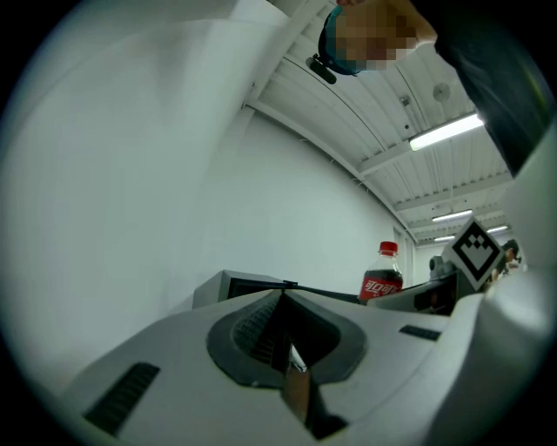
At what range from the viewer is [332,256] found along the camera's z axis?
4.921ft

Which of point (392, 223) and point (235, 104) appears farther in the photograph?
point (392, 223)

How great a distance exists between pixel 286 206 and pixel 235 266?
2.406 feet

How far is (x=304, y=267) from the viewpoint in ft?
4.117

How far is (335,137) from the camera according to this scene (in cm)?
162.8

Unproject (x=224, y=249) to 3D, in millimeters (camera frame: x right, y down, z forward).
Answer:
(-411, 201, 921)

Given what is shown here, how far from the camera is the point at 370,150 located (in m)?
1.669

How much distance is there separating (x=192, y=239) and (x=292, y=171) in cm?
119.6

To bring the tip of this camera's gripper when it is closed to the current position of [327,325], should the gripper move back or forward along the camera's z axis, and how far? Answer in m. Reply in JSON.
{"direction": "back", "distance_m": 0.054}

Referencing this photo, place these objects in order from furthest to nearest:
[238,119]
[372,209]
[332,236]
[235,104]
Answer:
[372,209], [332,236], [238,119], [235,104]

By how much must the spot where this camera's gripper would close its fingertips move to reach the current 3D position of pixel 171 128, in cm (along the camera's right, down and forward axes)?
(-31.7, -32.2, 15.1)

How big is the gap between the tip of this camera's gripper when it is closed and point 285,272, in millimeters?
1106

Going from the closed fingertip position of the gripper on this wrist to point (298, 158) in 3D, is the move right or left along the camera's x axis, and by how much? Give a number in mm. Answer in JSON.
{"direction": "right", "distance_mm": 232}

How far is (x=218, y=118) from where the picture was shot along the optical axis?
662 mm

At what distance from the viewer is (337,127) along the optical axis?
58.26 inches

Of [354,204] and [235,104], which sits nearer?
[235,104]

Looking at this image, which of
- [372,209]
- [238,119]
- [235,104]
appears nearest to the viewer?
[235,104]

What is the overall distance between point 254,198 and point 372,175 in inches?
92.65

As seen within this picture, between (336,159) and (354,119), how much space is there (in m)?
0.639

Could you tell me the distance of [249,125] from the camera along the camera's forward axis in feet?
4.093

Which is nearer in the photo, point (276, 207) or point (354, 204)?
point (276, 207)

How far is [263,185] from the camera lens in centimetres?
119.7

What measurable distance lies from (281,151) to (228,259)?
126.0 centimetres

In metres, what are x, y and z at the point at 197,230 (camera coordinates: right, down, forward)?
(-0.577, 0.056, 0.843)

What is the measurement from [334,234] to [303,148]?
1.207 metres

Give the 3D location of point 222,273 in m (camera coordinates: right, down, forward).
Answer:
(-0.404, 0.358, 0.854)

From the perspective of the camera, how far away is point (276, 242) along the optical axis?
3.790 ft
